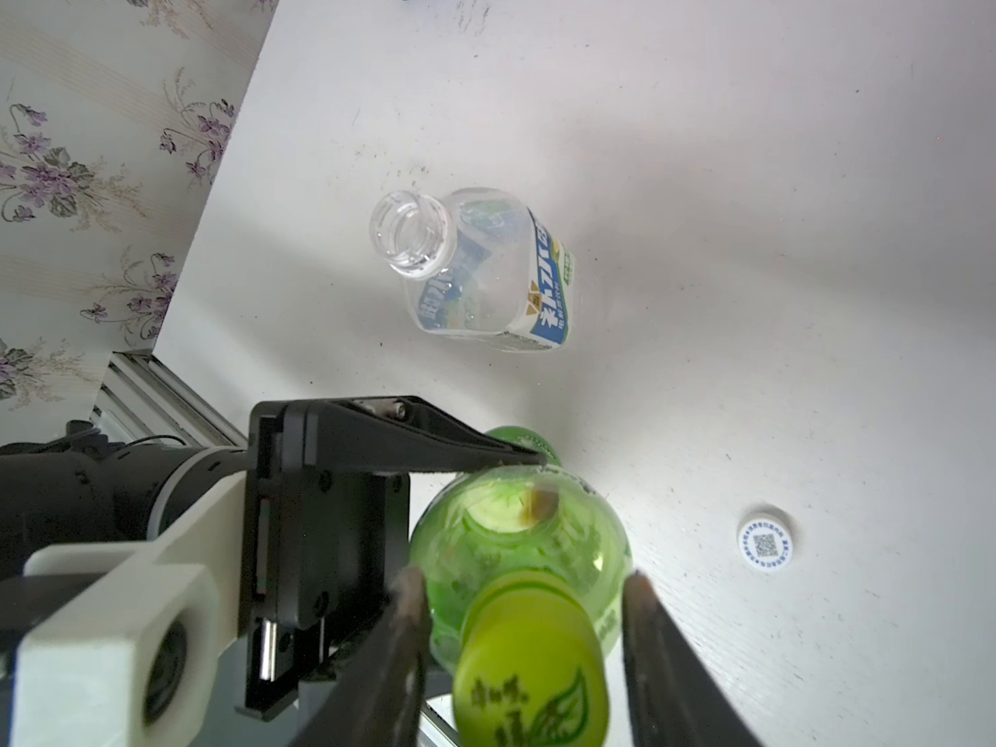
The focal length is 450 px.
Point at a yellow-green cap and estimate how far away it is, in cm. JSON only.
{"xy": [531, 669], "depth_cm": 7.2}
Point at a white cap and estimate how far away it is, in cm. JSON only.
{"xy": [766, 545], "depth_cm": 27.8}
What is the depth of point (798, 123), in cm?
29.7
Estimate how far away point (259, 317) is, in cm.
48.6
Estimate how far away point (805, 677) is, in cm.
26.3
